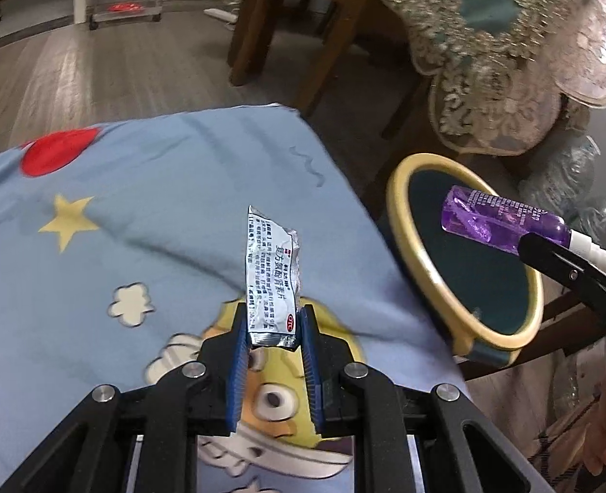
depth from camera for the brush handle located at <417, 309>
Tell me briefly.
I don't see any brush handle in this image.

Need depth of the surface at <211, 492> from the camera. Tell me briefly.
12.8 cm, roughly.

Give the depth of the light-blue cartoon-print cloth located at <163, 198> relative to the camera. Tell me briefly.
That's 22.2 cm.

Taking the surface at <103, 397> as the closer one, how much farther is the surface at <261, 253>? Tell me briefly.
Approximately 5.9 cm.

